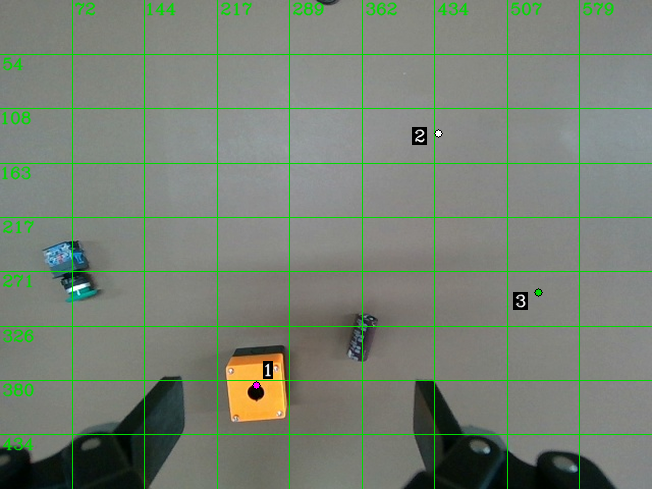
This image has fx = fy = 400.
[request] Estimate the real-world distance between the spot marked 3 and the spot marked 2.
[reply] 27.6 cm
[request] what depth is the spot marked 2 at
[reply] 54.2 cm
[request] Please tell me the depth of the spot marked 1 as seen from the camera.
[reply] 52.4 cm
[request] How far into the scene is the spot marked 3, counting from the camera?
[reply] 57.7 cm
